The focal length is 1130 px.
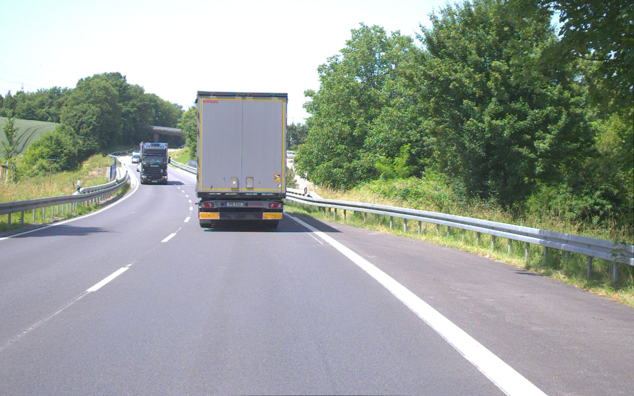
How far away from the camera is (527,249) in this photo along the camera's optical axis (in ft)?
79.3

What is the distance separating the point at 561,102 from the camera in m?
35.4

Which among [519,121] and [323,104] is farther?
[323,104]

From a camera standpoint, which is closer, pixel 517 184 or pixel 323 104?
pixel 517 184

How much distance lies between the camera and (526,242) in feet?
79.3

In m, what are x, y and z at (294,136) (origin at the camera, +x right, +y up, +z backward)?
(-0.59, 1.59, -31.63)

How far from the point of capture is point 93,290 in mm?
14000

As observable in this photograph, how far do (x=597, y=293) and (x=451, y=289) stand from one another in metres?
2.70

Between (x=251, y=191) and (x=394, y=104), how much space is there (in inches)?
1580

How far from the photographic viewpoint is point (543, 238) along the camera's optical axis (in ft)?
78.3

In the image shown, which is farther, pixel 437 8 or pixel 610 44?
pixel 437 8

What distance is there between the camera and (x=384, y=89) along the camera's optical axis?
76.8 metres

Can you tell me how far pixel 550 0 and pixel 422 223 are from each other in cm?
1738

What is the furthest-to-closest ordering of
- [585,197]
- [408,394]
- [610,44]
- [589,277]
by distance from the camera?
[585,197]
[589,277]
[610,44]
[408,394]

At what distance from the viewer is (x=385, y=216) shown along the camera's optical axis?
3647 centimetres

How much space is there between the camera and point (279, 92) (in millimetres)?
31526

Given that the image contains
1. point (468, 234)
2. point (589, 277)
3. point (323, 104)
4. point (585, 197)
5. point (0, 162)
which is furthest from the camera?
point (323, 104)

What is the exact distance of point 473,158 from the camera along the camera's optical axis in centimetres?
3953

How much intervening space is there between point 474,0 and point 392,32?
4187cm

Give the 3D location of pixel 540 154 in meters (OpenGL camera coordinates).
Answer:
(7.13, 1.23, -35.83)

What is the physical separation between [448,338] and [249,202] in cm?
2440

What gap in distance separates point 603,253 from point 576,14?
4527mm

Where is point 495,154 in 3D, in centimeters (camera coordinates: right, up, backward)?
(601, 129, -3776)
